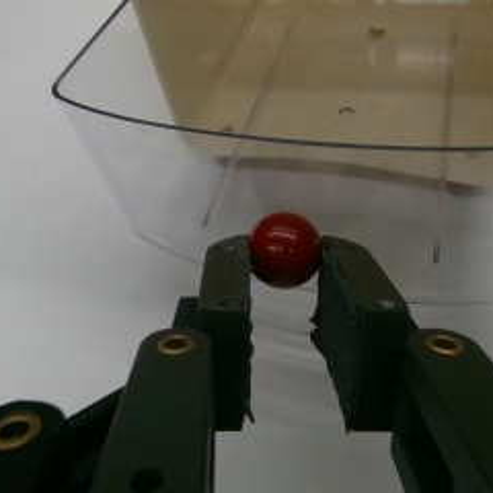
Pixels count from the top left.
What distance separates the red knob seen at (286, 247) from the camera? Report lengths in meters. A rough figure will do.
0.10 meters

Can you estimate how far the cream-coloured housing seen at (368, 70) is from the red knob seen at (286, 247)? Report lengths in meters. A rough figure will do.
0.16 meters

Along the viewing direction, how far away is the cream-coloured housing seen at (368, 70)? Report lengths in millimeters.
220 millimeters

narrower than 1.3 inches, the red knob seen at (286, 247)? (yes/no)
yes

